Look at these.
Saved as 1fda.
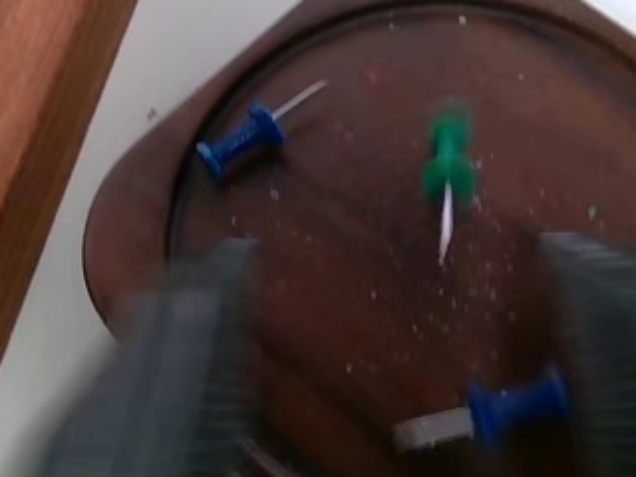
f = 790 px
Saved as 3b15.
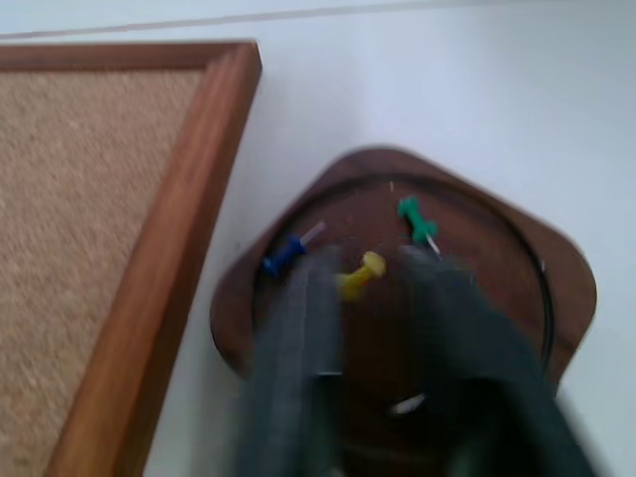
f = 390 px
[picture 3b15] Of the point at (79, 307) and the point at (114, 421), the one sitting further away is the point at (79, 307).
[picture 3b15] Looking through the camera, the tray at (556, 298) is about 106 millimetres away.
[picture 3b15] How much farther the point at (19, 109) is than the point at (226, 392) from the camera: 63 millimetres.
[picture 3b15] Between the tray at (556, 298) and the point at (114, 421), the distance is 122 millimetres.
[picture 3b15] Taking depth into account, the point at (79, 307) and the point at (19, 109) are 112 millimetres apart.
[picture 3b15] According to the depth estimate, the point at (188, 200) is 131 millimetres from the camera.
